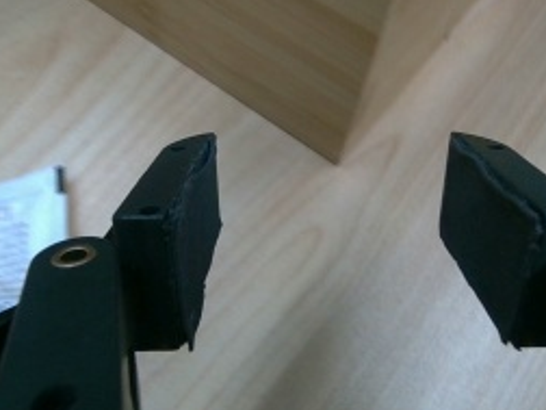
Q1. Give me the range from the camera to the spot at pixel (484,365).
A1. Its depth is about 13.8 centimeters.

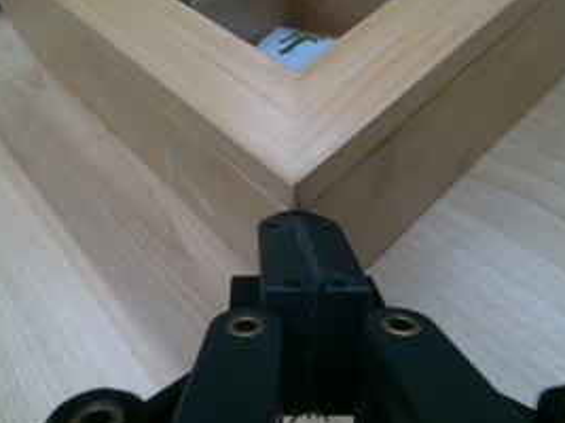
Q2. Give me the range from the camera to the spot at pixel (161,92).
A2. Its depth is about 12.0 centimeters.

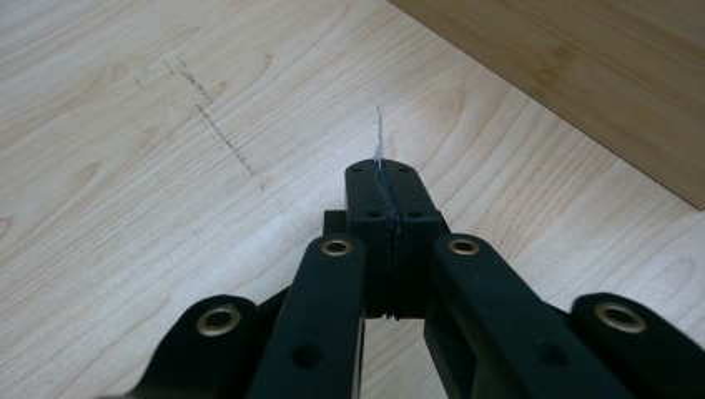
Q3. Give me the range from the camera to the spot at pixel (165,158).
A3. Its depth is about 19.7 centimeters.

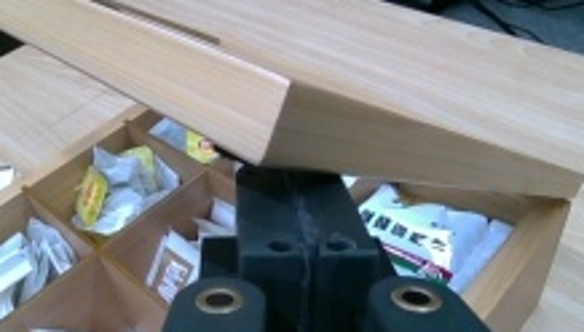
Q4. Give me the range from the camera to the spot at pixel (215,218).
A4. Its depth is about 30.3 centimeters.

